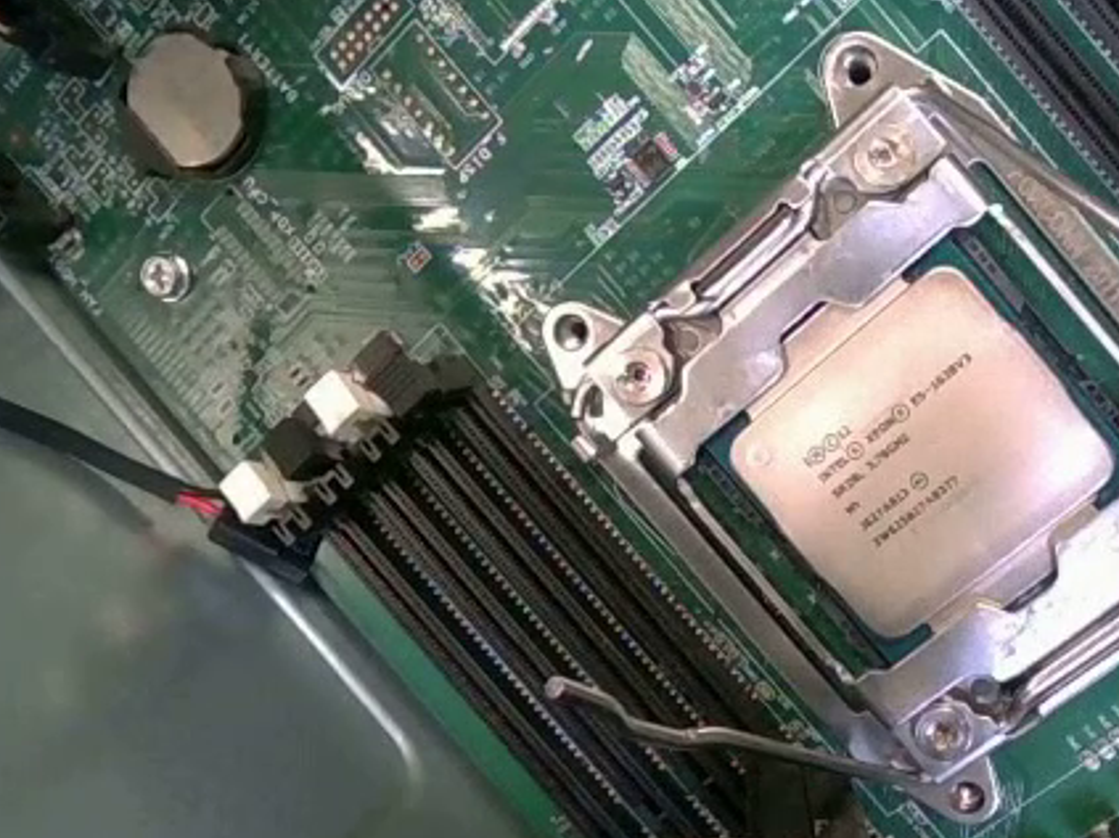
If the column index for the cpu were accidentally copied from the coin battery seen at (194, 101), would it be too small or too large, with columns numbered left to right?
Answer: too small
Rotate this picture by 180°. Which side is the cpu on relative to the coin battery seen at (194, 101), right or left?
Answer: left
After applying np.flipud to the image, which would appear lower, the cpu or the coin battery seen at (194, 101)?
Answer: the coin battery
